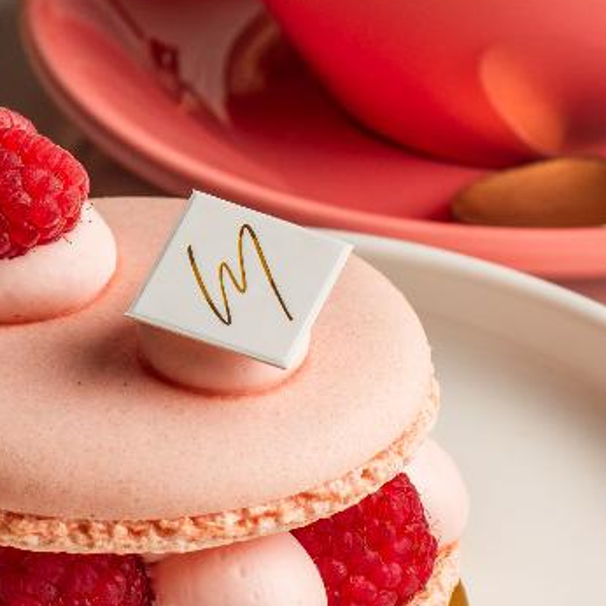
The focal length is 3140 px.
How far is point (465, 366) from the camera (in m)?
0.43
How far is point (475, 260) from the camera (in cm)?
43.2
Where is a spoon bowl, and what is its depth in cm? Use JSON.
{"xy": [573, 193], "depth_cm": 47.6}
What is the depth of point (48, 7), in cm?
51.2
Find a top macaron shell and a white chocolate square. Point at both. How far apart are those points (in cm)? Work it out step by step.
Top macaron shell: pixel (118, 408), depth ~ 35.6 cm
White chocolate square: pixel (240, 281), depth ~ 35.9 cm
Difference in the image plane ~ 2.0 cm
Depth difference = 35.9 - 35.6 = 0.3 cm
Straight-line distance = sqrt(difference in the image plane**2 + depth difference**2) = sqrt(2.0**2 + 0.3**2) = 2.0 cm
